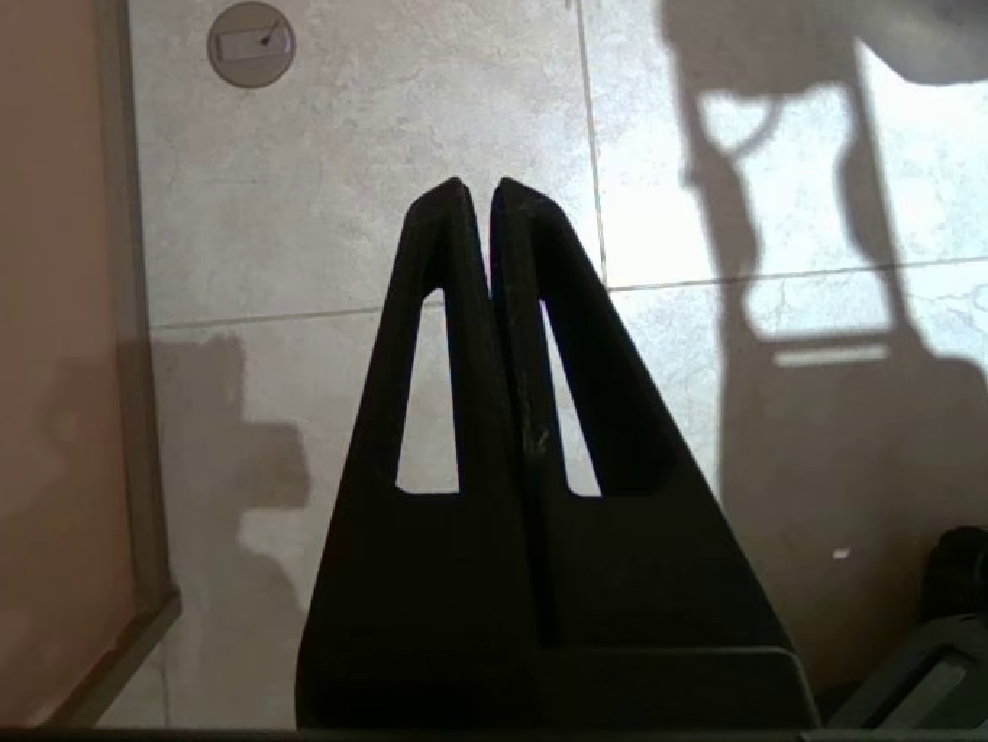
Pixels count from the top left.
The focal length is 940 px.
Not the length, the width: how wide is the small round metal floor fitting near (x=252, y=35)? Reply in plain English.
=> Measured across, the small round metal floor fitting near (x=252, y=35) comes to 5.8cm.
